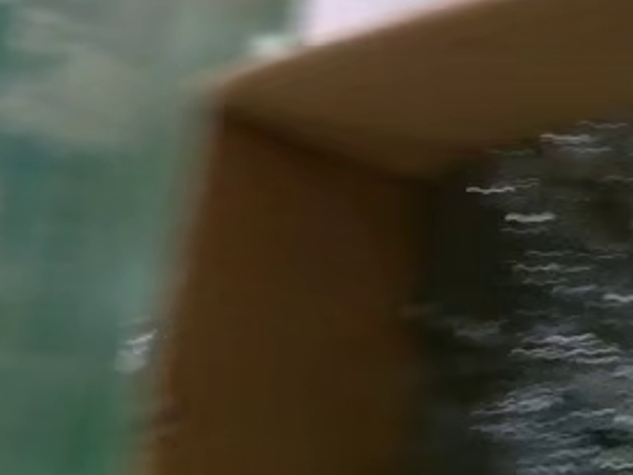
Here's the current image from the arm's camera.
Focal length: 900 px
Question: Is the spot at (213, 170) in front of the spot at (30, 384), as seen from the camera?
Answer: Yep.

Question: Range to the spot at (10, 318)?
Answer: Its depth is about 350.0 cm.

Question: distance from camera to the spot at (263, 364)?
Answer: I'd say 30.6 cm.

